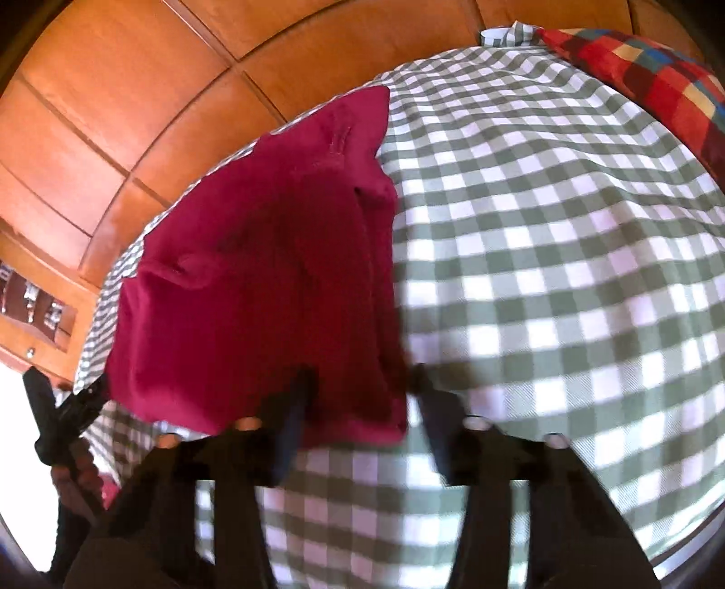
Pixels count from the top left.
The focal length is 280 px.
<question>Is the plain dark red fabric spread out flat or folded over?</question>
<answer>Folded over</answer>
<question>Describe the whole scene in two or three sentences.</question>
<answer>A dark red piece of fabric lies on a surface covered with a green and white checked cloth, with a brown panelled, leather-like surface behind it. A multicoloured plaid fabric item is at the upper right, and black gripper fingers reach in from the bottom. At the left edge, a hand is near another black device that reaches the red fabric.</answer>
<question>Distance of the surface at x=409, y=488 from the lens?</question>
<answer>10.4cm.</answer>
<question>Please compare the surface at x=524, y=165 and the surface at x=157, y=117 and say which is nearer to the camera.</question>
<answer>The surface at x=524, y=165.</answer>
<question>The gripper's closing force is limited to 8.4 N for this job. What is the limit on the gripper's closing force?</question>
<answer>8.4 N</answer>
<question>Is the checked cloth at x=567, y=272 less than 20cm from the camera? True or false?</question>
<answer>True.</answer>
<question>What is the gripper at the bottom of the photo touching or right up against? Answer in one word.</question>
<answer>Fabric</answer>
